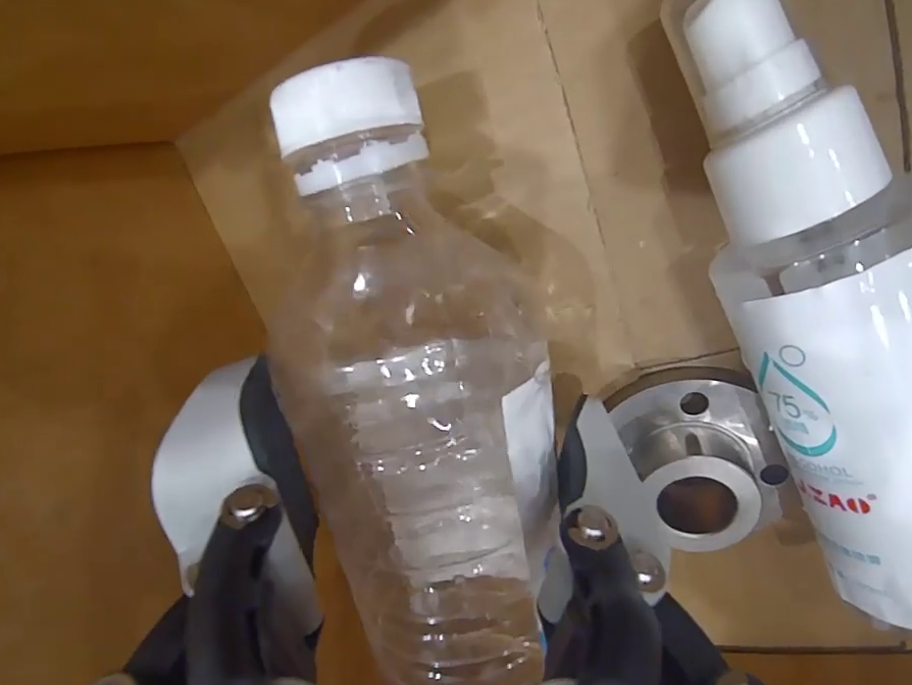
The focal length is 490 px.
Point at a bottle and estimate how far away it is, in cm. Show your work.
Pixel: (409, 348)
Opposite edges: (292, 428), (542, 334)
Apparent size = √((542 - 292)² + (428 - 334)²) = 267 px
Physical size ≈ 5.8 cm
Depth = focal length × physical size / apparent size = 490 × 5.8 / 267 = 10.6 cm
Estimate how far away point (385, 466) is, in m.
0.106
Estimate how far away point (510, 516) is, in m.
0.112
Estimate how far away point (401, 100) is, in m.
0.091
